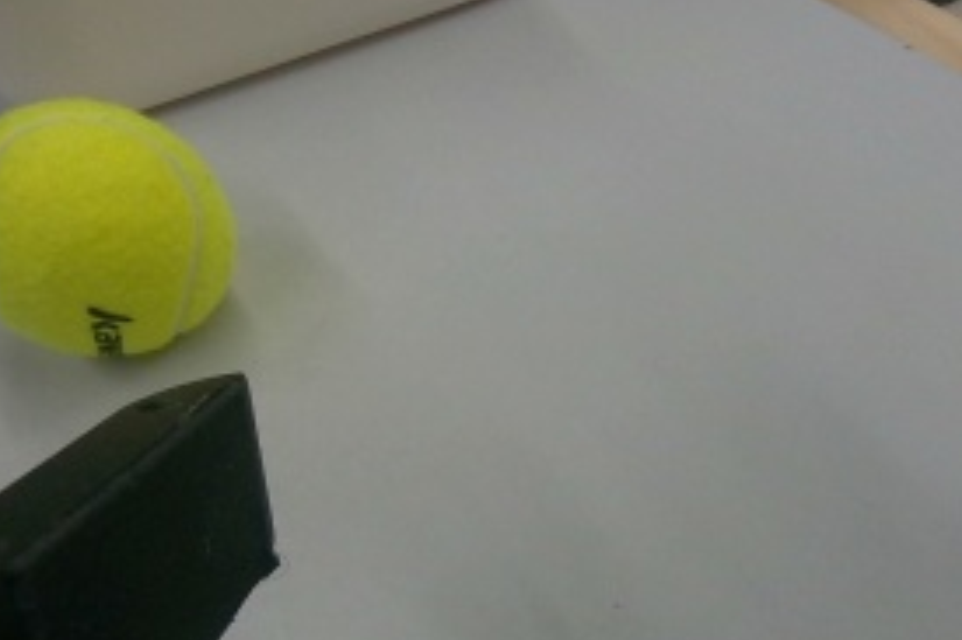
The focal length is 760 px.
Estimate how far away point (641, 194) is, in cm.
28.2
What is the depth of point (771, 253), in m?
0.268
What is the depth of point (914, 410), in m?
0.230
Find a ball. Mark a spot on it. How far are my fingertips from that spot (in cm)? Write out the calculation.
Where the fingertips would meet: pixel (646, 470), depth ≈ 11.2 cm
Ball: pixel (89, 225), depth ≈ 17.7 cm
Ahead = object depth - fingertip depth = 17.7 - 11.2 = 6.5 cm
Right of the fingertips ≈ -12.5 cm
Down from the fingertips ≈ -5.3 cm
Total distance = √(ahead² + right² + down²) = √(6.5² + (-12.5)² + (-5.3)²) = 15.1 cm
